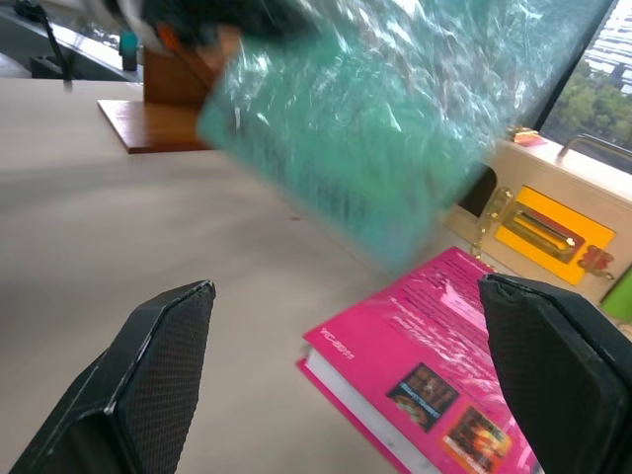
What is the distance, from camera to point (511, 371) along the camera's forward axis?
0.087 metres

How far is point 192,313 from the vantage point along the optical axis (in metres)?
0.090

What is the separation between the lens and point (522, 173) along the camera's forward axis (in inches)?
16.96

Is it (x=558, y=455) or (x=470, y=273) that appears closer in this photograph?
(x=558, y=455)

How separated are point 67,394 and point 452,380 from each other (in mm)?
237

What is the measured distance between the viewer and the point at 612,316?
1.329 ft

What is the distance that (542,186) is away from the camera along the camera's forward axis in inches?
16.64

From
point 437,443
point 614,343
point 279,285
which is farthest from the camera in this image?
point 279,285

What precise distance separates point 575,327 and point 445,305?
0.837ft

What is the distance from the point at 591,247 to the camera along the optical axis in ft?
1.333

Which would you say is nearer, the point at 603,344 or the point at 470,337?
the point at 603,344

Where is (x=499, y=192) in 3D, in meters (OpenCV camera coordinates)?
(0.219, -0.052, 0.453)

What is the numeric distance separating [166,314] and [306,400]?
18.3 cm

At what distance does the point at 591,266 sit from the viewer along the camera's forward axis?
1.344 feet

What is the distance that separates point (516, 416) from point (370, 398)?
0.497ft

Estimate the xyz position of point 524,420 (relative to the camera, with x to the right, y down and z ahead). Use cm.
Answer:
(4.6, 4.0, 8.3)

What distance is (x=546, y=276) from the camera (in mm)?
440

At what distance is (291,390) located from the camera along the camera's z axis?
0.791 ft

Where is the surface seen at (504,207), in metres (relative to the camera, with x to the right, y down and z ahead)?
(0.225, -0.033, 0.455)

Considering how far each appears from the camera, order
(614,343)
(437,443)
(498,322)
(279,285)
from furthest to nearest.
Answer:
(279,285) > (437,443) > (498,322) > (614,343)

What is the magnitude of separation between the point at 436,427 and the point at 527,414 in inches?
6.23

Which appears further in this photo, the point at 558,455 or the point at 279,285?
the point at 279,285

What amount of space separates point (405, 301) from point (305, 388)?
0.106m
